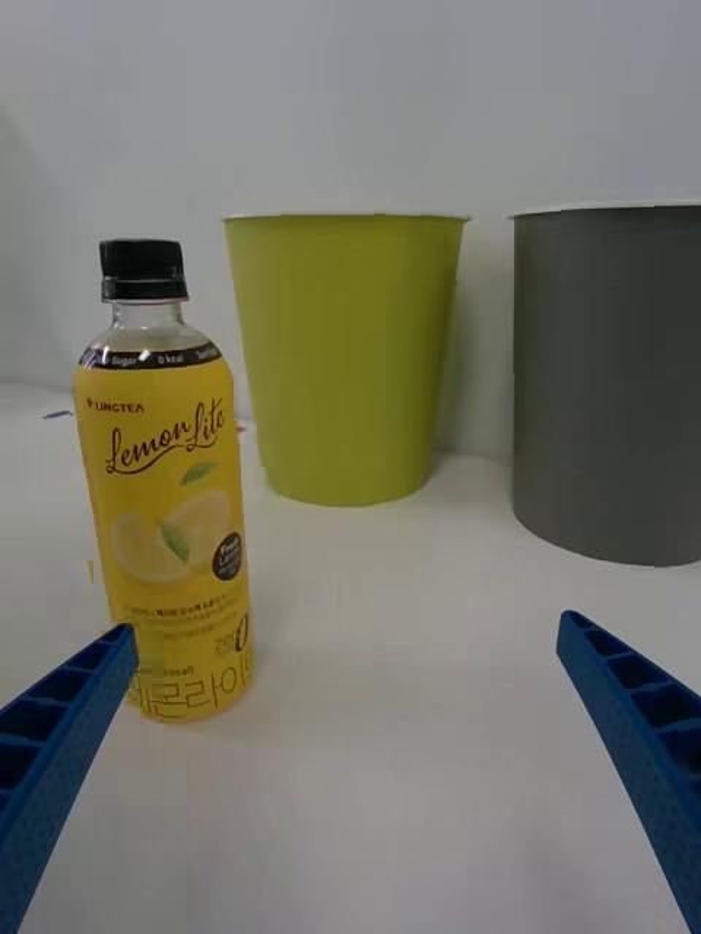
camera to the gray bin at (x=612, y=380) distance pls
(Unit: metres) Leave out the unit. 0.351
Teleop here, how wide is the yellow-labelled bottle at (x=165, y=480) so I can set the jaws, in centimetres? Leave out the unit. 6.1
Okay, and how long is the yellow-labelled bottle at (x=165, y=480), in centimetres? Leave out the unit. 20.3
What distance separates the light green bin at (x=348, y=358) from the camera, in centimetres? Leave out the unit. 43.3
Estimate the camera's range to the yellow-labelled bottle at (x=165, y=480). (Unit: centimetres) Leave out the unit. 21.8
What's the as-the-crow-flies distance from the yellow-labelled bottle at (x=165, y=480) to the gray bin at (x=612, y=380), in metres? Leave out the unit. 0.274
